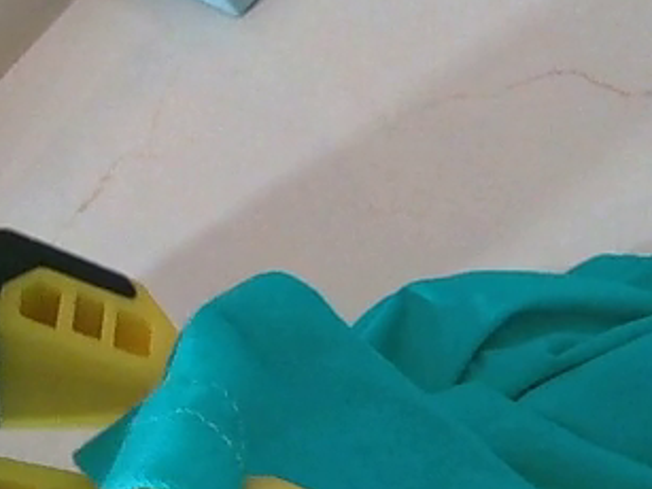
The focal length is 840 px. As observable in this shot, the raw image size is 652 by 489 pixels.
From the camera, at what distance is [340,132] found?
46.0 cm

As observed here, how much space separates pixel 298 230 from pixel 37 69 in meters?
0.318

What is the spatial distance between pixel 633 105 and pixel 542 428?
0.191 meters

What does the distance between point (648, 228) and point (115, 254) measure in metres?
0.289

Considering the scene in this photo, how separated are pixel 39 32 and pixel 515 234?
483mm

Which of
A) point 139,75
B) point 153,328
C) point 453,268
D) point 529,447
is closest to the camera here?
point 153,328

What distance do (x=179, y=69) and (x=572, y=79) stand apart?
26.0 cm

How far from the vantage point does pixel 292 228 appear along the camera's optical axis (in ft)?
1.449

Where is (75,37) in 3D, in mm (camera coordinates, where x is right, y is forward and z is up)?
(-196, 632, 163)

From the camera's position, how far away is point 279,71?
507mm

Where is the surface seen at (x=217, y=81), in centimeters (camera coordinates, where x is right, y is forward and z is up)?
(-7.0, 52.8, 10.4)

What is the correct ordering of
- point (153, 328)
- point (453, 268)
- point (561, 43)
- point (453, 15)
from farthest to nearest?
point (453, 15) > point (561, 43) > point (453, 268) > point (153, 328)

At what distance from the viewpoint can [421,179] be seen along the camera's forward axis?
422mm

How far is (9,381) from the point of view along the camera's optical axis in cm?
19.9

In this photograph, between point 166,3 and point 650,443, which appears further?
point 166,3

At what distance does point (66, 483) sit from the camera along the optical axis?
0.168 m

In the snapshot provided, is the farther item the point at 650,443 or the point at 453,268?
the point at 453,268

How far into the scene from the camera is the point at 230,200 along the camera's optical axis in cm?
47.1

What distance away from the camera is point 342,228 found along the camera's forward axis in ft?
1.404

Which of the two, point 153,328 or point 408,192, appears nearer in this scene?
point 153,328

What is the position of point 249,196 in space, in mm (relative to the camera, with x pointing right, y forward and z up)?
(-44, 466, 27)

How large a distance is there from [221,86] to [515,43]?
184 millimetres

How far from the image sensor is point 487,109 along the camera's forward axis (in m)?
0.426
